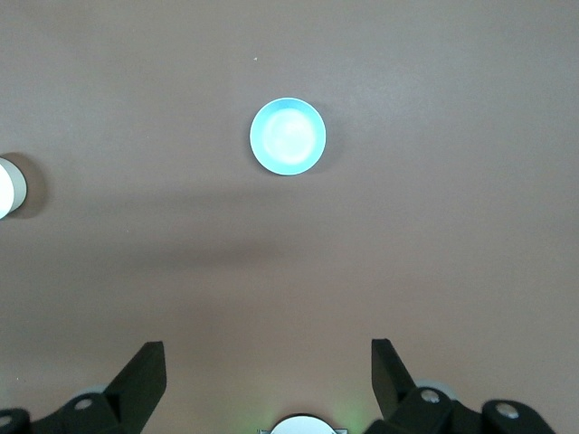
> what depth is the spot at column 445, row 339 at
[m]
About 0.665 metres from the camera.
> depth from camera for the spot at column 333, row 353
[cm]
It's 68.1 centimetres away.
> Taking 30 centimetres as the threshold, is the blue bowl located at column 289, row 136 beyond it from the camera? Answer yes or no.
yes
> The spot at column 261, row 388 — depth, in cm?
Close to 70.7 centimetres.
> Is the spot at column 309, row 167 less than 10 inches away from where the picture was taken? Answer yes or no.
no
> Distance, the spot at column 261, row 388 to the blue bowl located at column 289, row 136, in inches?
I'd say 19.7 inches.
